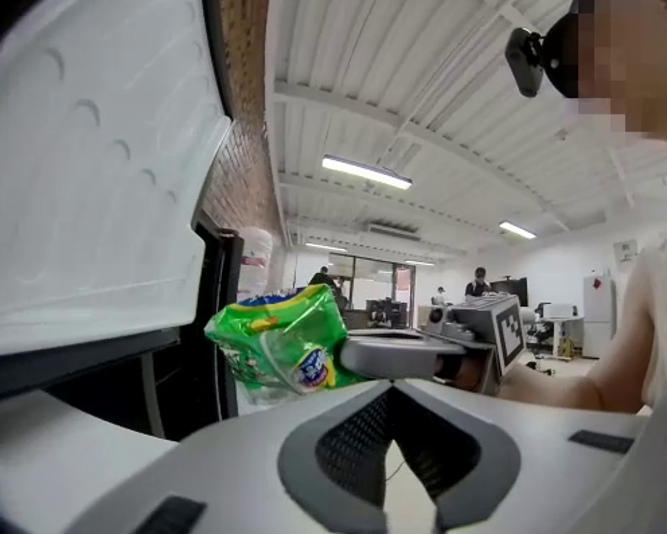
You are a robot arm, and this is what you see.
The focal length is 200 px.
Is the spot at (207, 233) less than 0.9 m away from where the picture was taken? Return a boolean.
=> true
Is the spot at (508, 210) less than 2 m away from where the picture was taken? Return a boolean.
=> false
Is the spot at (270, 106) less than 0.75 m away from where the picture was taken? Return a boolean.
=> false
Is the spot at (226, 379) less than 0.3 m away from where the picture was taken? Return a boolean.
=> false
